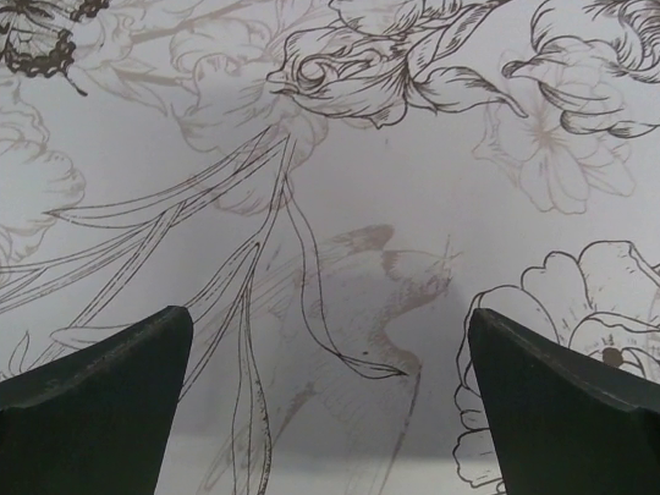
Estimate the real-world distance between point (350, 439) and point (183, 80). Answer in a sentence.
Point (350, 439) and point (183, 80) sit about 14.2 cm from each other.
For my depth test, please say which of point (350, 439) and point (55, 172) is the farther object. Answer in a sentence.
Of point (350, 439) and point (55, 172), the more remote from the camera is point (55, 172).
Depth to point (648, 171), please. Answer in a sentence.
The distance between the lens and point (648, 171) is 16.4 cm.
